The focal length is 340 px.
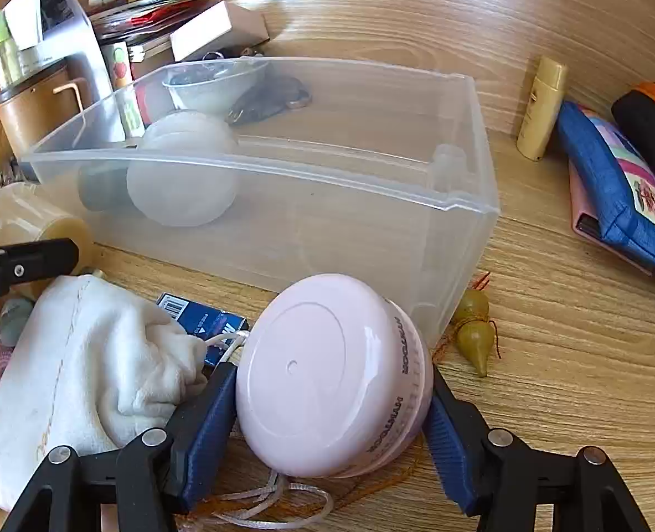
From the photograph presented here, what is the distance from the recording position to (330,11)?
0.275m

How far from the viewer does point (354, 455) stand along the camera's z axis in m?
0.074

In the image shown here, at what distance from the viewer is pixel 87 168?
0.133 metres

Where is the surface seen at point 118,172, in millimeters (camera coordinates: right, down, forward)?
(-93, -43, 130)

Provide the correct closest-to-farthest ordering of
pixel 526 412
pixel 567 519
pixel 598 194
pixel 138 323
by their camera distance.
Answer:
pixel 567 519 < pixel 138 323 < pixel 526 412 < pixel 598 194

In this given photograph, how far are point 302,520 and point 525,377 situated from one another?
115 millimetres

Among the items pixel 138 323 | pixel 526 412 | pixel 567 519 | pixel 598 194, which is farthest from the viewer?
pixel 598 194

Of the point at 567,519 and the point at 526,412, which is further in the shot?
the point at 526,412

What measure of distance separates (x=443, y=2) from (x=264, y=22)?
184mm

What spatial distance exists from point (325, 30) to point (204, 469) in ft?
1.206

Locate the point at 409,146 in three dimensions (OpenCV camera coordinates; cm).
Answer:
(6.1, -9.0, 24.3)

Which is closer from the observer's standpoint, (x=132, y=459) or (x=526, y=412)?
(x=132, y=459)

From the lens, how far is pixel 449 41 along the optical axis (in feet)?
0.872

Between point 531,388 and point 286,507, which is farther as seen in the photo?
point 531,388

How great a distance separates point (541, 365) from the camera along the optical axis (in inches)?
5.42

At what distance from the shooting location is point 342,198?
106 mm

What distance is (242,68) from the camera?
0.233 metres

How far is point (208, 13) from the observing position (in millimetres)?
239

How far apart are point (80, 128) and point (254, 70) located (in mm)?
139

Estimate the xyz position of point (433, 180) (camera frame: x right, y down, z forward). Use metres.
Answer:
(0.075, -0.061, 0.231)

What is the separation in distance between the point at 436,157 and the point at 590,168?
0.387ft

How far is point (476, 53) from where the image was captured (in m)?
0.265

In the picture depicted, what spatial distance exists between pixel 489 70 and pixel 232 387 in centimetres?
34.7
